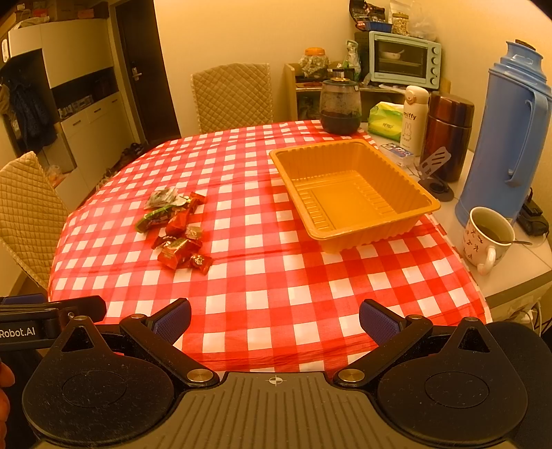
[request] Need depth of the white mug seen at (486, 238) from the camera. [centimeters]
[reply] ~27.1 centimeters.
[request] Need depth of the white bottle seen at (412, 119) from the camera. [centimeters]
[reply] ~53.2 centimeters.
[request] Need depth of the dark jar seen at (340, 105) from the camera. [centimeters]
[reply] ~64.2 centimeters.
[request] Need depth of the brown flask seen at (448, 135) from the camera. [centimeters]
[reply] ~43.1 centimeters.
